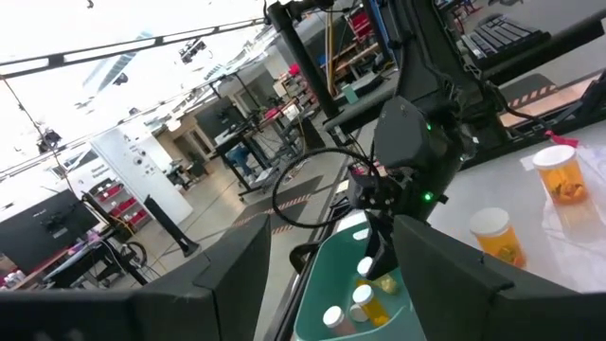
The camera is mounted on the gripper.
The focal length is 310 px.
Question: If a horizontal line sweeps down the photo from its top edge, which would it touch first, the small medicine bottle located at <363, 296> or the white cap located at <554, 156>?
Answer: The white cap.

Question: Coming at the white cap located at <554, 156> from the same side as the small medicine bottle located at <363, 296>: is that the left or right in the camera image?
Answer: Left.

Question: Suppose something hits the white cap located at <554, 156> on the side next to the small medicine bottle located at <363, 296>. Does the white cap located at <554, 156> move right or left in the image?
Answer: Right.

